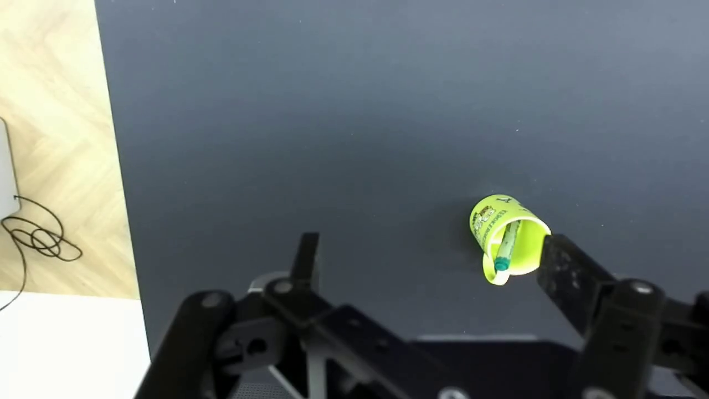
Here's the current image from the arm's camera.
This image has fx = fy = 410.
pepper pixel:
pepper not found
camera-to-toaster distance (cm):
not in this picture
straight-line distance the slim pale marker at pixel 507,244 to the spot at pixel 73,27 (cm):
140
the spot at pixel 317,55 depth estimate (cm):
55
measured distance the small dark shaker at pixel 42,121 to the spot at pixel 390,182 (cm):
no small dark shaker in this image
